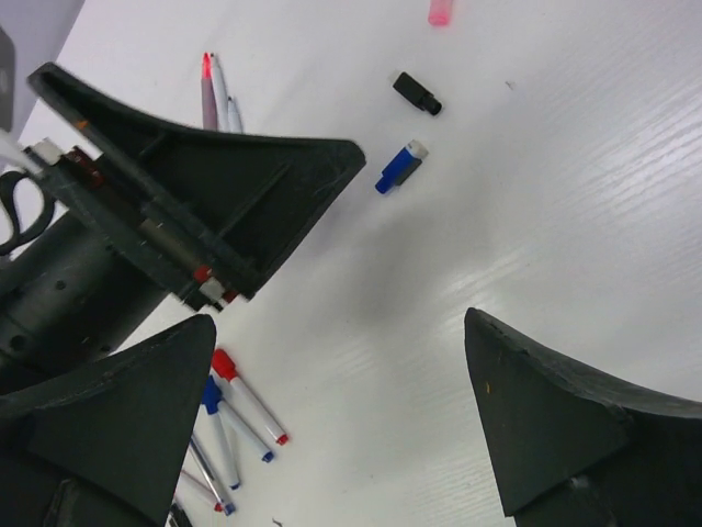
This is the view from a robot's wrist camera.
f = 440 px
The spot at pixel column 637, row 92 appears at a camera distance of 8.4 in.
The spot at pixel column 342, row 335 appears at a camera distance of 12.5 in.
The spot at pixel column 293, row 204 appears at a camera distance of 7.0 in.
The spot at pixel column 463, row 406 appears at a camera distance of 10.6 in.
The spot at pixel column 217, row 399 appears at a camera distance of 15.2 in.
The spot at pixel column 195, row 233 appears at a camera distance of 6.0 in.
